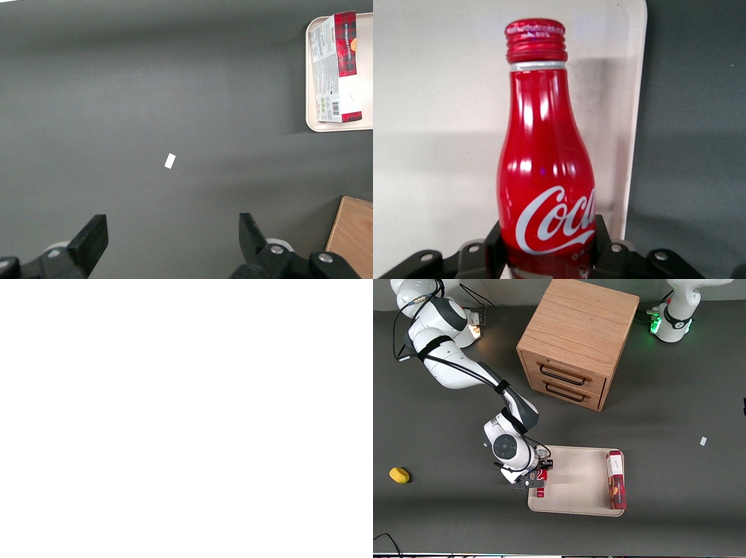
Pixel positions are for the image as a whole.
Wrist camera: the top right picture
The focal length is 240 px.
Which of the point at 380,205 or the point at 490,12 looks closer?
the point at 490,12

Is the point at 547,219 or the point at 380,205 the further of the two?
the point at 380,205

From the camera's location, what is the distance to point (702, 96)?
0.529ft

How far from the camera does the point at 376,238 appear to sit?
0.223 metres

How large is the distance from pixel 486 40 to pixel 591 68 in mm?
82

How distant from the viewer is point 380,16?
19.9 centimetres

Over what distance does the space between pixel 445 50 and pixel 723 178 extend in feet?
0.738

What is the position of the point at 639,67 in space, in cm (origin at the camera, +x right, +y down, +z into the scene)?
(5.3, -4.8, 16.2)

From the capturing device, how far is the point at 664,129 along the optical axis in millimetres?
168

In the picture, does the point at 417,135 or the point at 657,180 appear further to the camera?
the point at 417,135

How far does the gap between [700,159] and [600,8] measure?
0.410ft

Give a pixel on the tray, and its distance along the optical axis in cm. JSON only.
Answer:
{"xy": [434, 118], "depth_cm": 19.9}

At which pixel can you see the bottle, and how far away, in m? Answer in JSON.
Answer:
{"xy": [546, 174], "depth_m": 0.096}

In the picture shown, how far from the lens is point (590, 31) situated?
170mm

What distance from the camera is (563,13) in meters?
0.172

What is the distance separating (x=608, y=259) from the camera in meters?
0.096

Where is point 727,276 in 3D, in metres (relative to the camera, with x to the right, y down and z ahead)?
(0.118, 0.097, 0.167)

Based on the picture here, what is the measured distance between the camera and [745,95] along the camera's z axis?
156mm

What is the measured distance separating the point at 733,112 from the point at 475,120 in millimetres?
184
